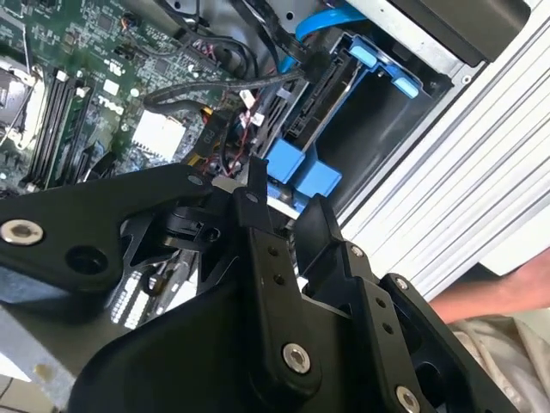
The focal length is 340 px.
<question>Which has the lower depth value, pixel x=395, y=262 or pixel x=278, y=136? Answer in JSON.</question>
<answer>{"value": "pixel x=278, y=136"}</answer>
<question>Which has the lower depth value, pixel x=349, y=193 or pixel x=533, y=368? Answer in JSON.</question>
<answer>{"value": "pixel x=349, y=193"}</answer>
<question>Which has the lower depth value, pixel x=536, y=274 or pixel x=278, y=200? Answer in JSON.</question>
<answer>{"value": "pixel x=278, y=200"}</answer>
